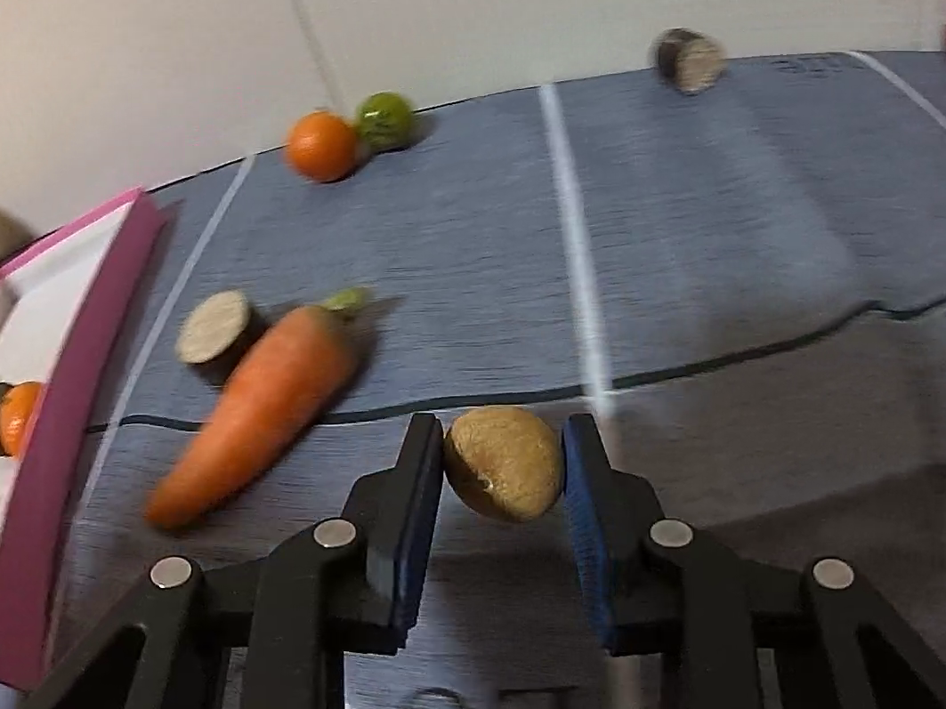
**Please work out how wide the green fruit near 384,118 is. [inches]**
1.2 in

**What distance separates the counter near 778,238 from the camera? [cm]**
17.6 cm

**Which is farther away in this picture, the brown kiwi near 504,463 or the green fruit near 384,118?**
The green fruit

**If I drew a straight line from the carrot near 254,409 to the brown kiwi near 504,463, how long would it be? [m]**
0.085 m

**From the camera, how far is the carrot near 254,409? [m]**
0.149 m

